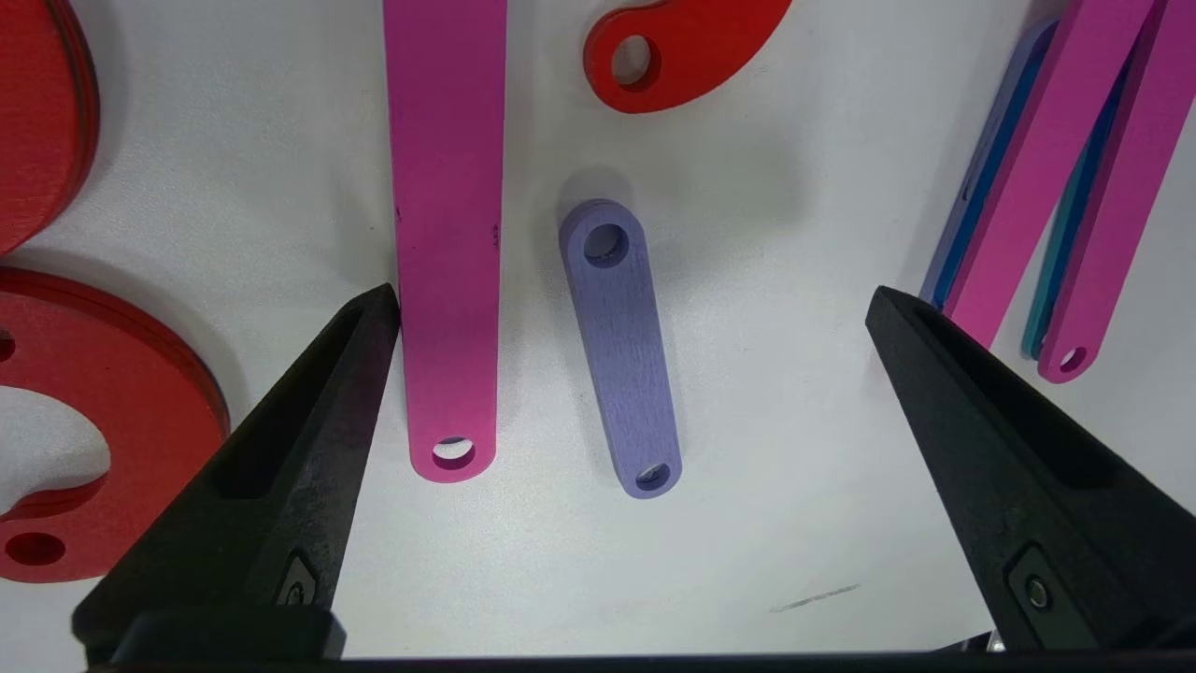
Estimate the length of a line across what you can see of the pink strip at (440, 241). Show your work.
Actual size ≈ 1.9 cm
Opposite edges: (396, 241), (498, 241)
Size in the image = 498 - 396 = 102 px
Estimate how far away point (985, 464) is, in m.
0.09
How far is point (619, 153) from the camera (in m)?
0.13
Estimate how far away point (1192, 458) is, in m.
0.26
